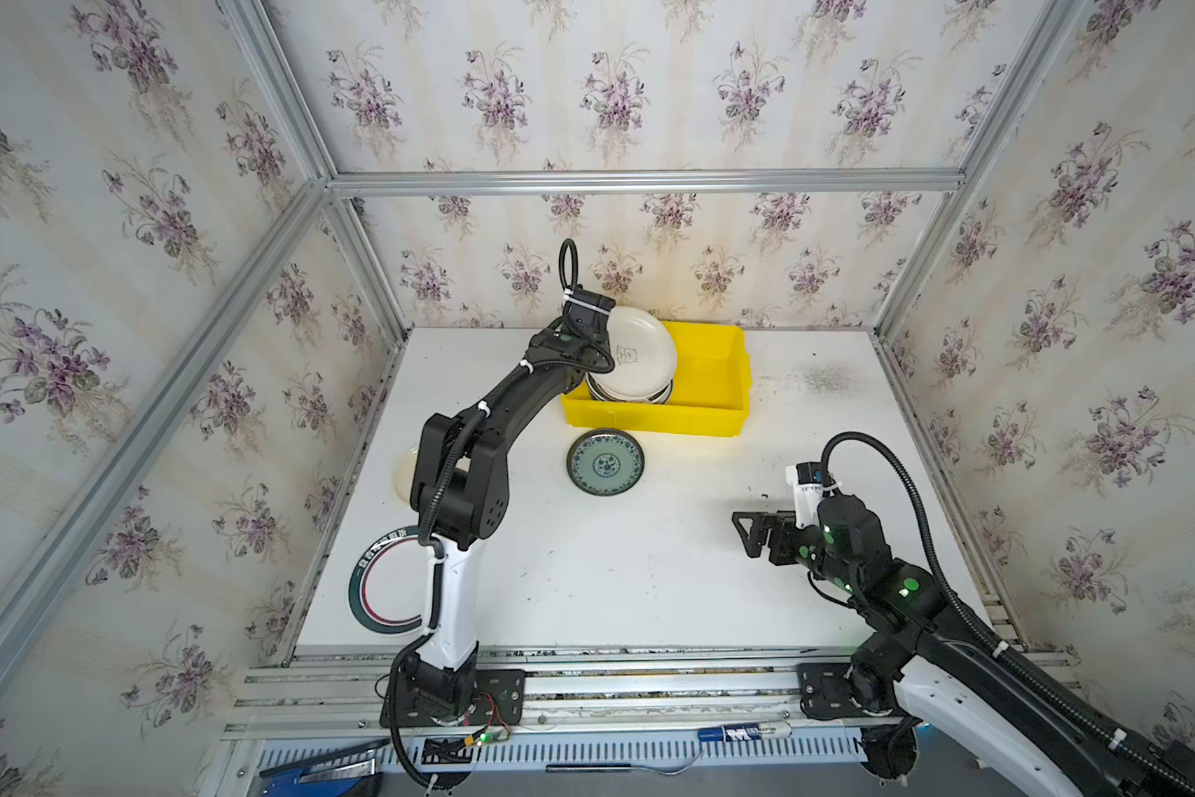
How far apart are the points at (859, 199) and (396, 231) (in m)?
0.984
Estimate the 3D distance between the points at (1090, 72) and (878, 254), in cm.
44.4
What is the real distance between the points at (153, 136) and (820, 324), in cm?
126.6
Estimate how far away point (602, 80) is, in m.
0.903
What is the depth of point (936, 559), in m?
0.551
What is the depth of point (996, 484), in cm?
94.3
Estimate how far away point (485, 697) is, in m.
0.733
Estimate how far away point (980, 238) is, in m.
0.982
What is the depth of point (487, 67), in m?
0.886
